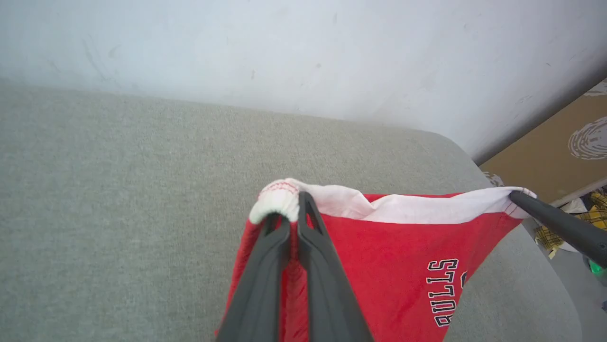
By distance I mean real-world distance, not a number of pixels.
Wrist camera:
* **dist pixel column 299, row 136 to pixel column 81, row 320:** 11.9 inches
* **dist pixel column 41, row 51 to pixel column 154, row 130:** 10.4 inches
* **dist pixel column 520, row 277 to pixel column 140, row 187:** 21.3 inches
